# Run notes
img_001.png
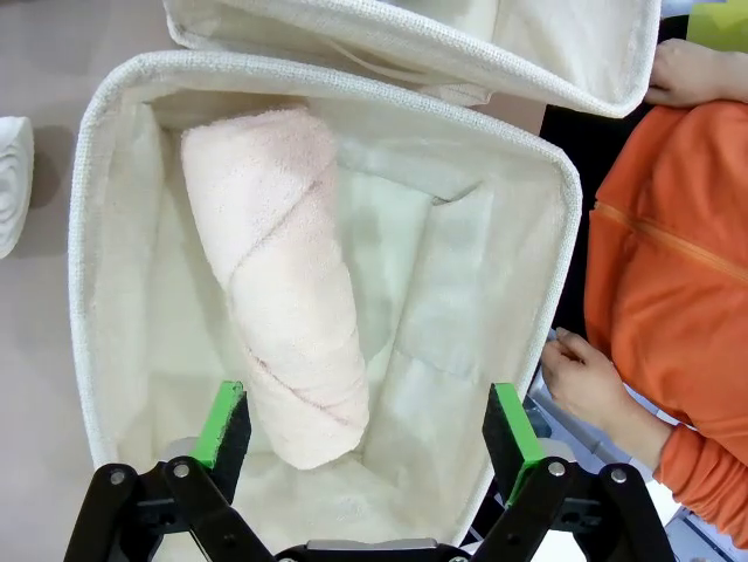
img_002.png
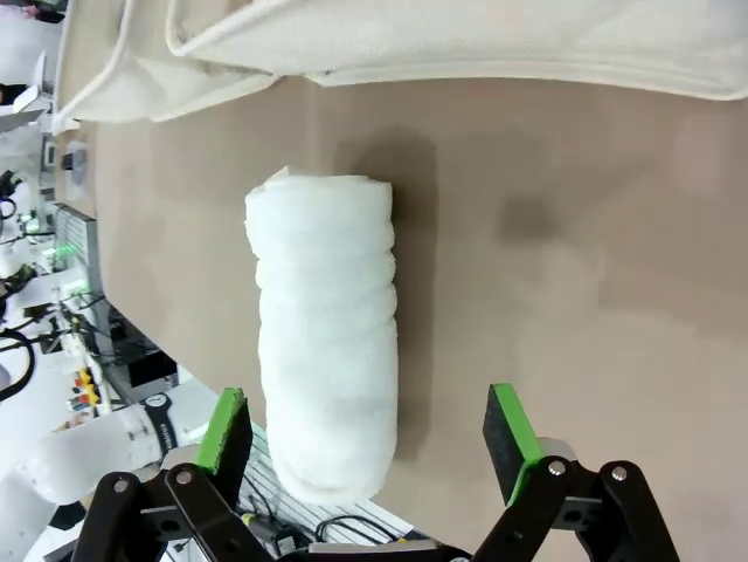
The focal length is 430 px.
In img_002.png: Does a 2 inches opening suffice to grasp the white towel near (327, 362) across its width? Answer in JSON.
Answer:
{"estimate": false}
